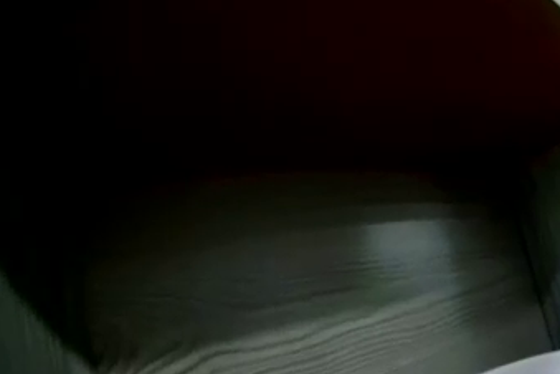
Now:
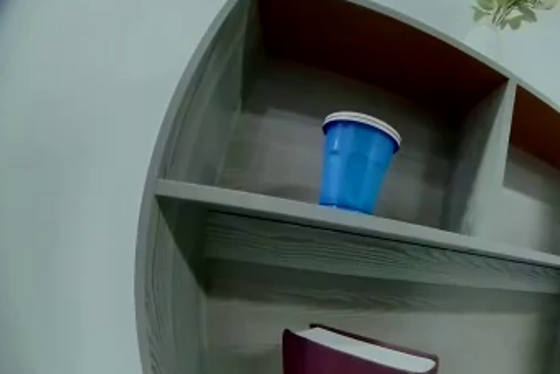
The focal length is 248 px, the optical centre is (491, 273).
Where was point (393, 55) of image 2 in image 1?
[406, 74]
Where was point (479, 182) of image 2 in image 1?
out of view
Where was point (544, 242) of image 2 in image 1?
out of view
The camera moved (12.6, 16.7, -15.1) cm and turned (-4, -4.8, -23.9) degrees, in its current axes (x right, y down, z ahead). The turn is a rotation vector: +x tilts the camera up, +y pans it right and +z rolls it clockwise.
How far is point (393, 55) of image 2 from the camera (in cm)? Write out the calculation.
In image 1: (406, 74)
Lens distortion: too large to triangulate
Depth ≈ 23.1 cm
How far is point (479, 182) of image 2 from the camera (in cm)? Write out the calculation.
In image 1: out of view, so can't triangulate
Depth ≈ 29.4 cm
